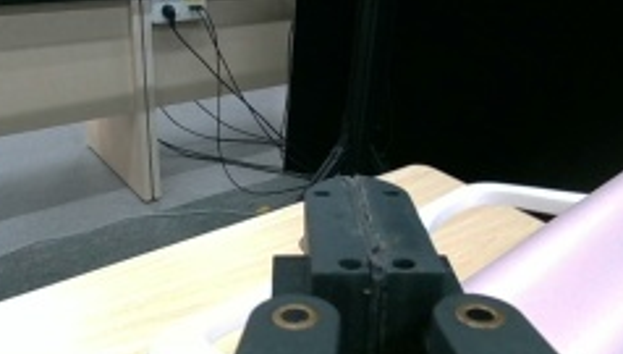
Query: Depth order question: does the surface at <391, 156> come after the surface at <100, 166> going away from the camera?
Result: Nope.
Query: What distance separates the surface at <100, 166> from the surface at <391, 156>? [m] Answer in a sentence.
Result: That's roughly 1.07 meters.
Query: Distance, the surface at <45, 85> to the surface at <276, 114>? [m] Answer in a sentence.
Result: I get 0.92 meters.
Query: Compare the depth of the surface at <181, 1> and the surface at <276, 114>. Which is farther? Answer in a sentence.
Result: The surface at <276, 114> is deeper.
